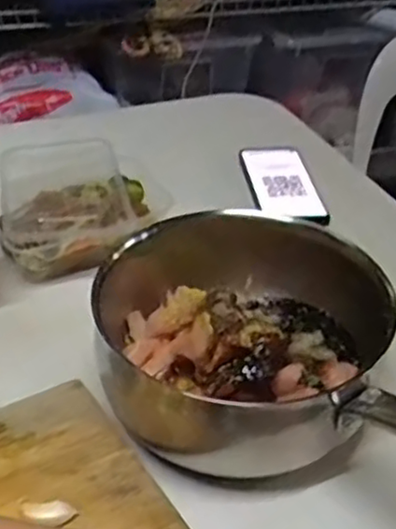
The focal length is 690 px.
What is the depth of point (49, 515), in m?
0.424
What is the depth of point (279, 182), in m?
0.749
